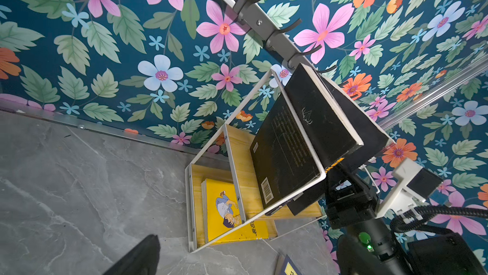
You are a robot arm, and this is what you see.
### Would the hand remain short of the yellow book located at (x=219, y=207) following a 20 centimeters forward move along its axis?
Yep

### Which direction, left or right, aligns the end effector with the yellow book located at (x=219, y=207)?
Left

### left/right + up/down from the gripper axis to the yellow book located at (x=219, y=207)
7.4 centimeters left / 26.8 centimeters down

